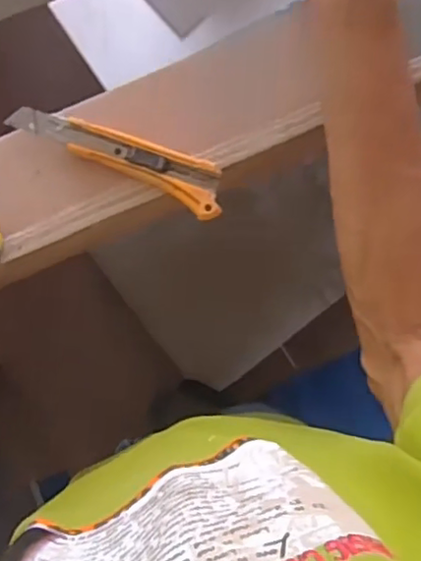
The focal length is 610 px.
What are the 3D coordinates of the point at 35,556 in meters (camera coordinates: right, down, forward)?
(-0.099, 0.155, 0.333)

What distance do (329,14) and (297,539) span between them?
0.32 metres

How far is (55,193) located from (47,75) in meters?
0.46

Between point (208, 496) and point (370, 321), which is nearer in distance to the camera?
point (208, 496)

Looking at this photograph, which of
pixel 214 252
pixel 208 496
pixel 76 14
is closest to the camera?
pixel 208 496

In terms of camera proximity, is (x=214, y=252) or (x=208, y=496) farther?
(x=214, y=252)

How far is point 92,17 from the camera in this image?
993 mm

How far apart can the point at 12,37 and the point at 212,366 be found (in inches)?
20.90

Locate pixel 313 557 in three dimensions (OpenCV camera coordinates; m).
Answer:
(0.040, 0.109, 0.240)

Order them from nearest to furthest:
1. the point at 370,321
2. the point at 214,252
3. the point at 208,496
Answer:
1. the point at 208,496
2. the point at 370,321
3. the point at 214,252

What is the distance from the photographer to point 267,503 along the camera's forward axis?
0.30m

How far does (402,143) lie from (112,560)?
30.4cm

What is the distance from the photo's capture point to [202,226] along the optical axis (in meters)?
0.77

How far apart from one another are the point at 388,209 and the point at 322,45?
0.379ft

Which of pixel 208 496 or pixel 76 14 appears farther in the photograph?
pixel 76 14

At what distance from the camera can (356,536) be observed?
0.809ft

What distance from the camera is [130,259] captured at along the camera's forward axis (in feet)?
2.49

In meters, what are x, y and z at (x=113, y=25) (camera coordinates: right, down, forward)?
(-0.163, -0.423, 1.020)

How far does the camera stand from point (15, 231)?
485mm

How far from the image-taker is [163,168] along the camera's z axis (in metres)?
0.47

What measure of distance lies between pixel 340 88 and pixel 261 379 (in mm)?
453

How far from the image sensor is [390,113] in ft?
1.31

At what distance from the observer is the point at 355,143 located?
40.9 centimetres
